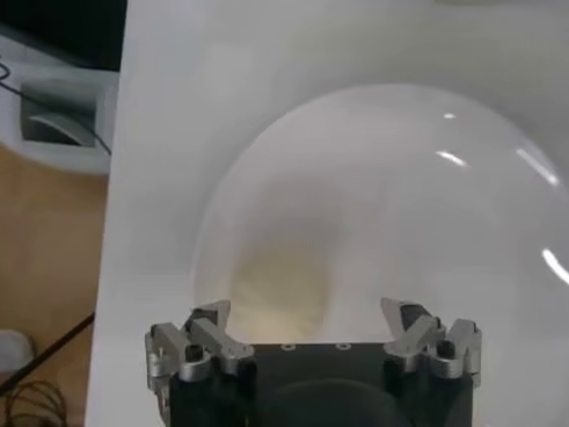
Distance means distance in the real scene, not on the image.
Measured point to point, the spot at [269, 146] and the spot at [308, 390] are 201mm apart.
From the lens, the spot at [195, 124] is about 319mm away.
Measured from the camera, the spot at [211, 371] is 145mm away.
The estimated depth of the baozi at [281, 272] from the camera is 313mm.
Along the camera's viewing axis, the spot at [364, 240] is 312mm out.
